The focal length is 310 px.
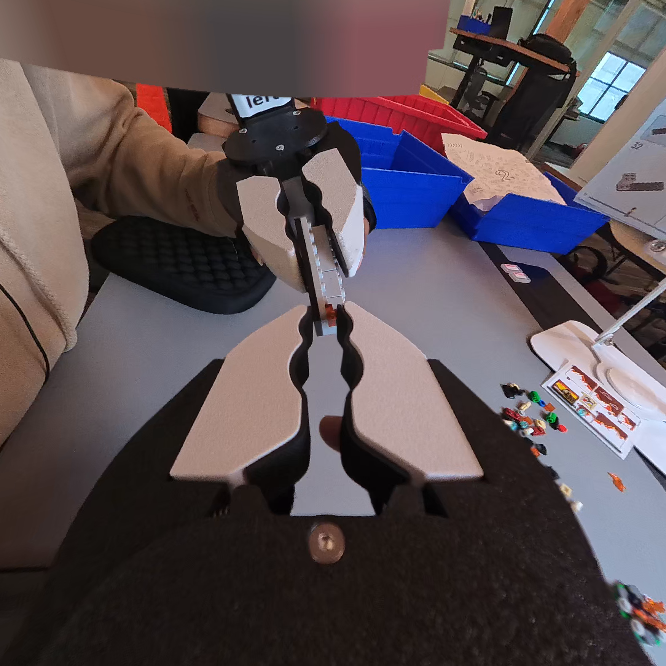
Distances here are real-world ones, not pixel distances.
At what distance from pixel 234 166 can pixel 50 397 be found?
0.205m

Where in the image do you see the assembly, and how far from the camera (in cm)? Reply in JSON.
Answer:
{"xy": [325, 284], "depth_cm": 14.8}

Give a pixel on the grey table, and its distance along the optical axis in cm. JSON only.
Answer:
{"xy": [436, 298], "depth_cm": 43.3}

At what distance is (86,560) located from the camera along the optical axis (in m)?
0.051

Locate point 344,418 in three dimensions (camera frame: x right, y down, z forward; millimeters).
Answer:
(3, 22, 81)

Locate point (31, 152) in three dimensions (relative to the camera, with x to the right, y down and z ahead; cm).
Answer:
(-20.4, -12.2, 20.1)

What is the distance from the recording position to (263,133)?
0.208m

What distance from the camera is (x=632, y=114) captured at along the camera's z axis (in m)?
3.704

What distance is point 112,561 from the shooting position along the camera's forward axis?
0.051 metres

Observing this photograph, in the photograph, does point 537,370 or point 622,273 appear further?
point 622,273

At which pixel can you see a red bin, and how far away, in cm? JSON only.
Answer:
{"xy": [396, 112], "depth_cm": 68.5}

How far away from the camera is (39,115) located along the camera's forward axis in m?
0.208

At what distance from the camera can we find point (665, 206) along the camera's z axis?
0.318 meters

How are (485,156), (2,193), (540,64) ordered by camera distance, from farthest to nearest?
(540,64) > (485,156) > (2,193)

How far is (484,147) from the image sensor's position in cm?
67.9

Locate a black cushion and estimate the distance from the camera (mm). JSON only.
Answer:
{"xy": [183, 263], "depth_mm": 310}

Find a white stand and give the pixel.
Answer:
(636,311)

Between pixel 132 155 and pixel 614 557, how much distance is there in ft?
1.852

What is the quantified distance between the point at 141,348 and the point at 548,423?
0.407 metres

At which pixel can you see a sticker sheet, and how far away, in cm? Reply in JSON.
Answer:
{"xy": [590, 409], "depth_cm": 36.3}

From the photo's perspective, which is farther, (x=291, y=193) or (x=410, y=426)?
(x=291, y=193)

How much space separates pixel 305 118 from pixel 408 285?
0.892 ft

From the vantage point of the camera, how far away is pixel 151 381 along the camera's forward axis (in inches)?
9.48
